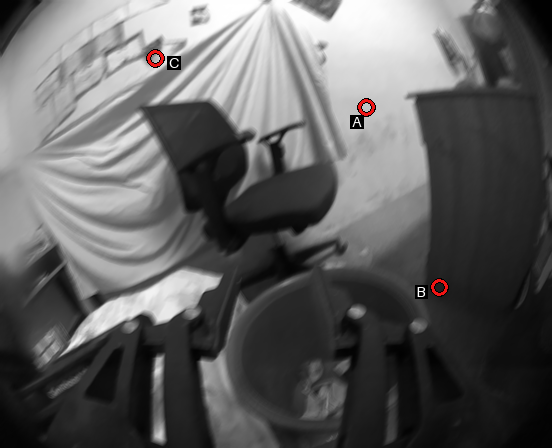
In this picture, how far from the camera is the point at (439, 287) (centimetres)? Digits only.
57.4
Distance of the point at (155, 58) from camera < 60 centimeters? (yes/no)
No
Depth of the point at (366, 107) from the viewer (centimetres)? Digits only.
112.7
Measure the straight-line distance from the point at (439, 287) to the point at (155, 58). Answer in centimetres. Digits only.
169.3
